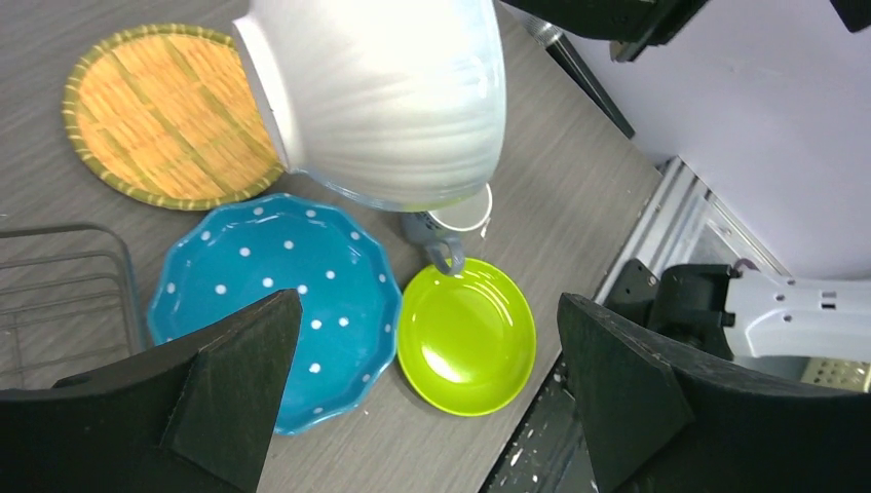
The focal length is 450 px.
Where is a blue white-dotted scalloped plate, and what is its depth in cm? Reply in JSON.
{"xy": [279, 241], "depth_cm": 39.1}
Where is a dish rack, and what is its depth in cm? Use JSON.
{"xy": [71, 320], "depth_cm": 32.4}
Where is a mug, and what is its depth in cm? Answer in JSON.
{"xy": [433, 228], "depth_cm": 38.1}
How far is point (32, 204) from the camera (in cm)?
33.5
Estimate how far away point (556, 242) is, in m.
0.528
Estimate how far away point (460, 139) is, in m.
0.134
